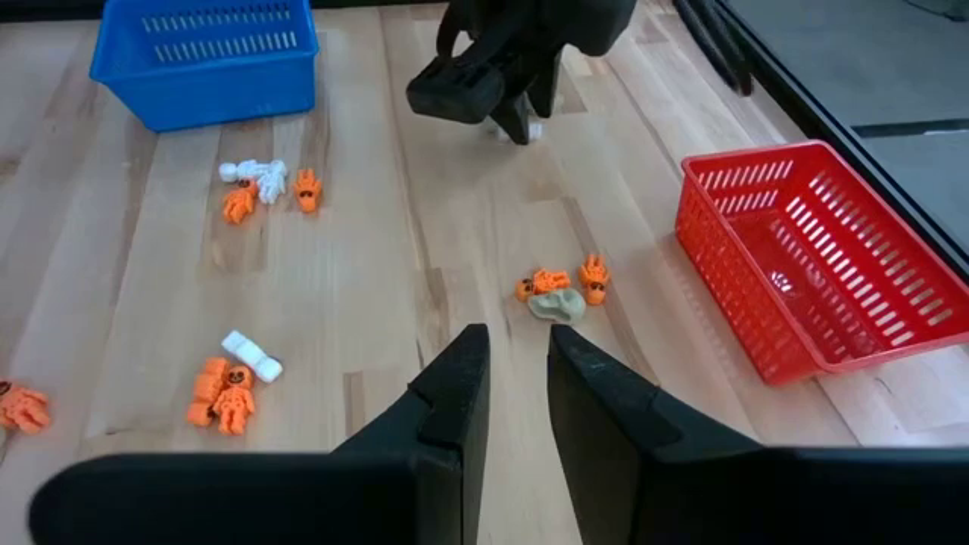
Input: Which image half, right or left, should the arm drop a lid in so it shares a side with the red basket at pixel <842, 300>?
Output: Right.
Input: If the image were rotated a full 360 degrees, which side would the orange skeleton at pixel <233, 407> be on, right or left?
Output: Left.
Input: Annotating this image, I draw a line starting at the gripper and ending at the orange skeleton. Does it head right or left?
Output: Left.
